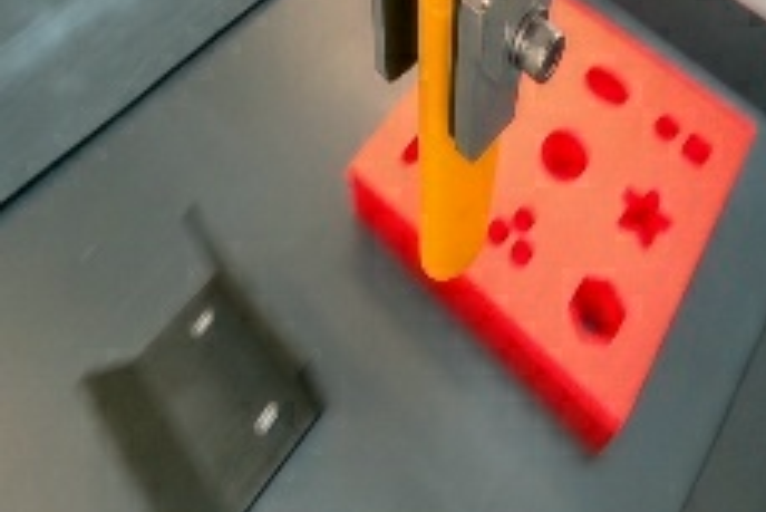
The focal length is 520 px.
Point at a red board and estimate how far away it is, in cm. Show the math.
Location: (617, 175)
Edge pixels: (459, 316), (694, 81)
Apparent size = sqrt((694 - 459)**2 + (316 - 81)**2) = 332 px
Physical size ~ 24.3 cm
Depth = focal length * physical size / apparent size = 520 * 24.3 / 332 = 38.1 cm
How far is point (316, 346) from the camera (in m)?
0.386
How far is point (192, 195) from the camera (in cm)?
43.9
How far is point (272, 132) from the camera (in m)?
0.468
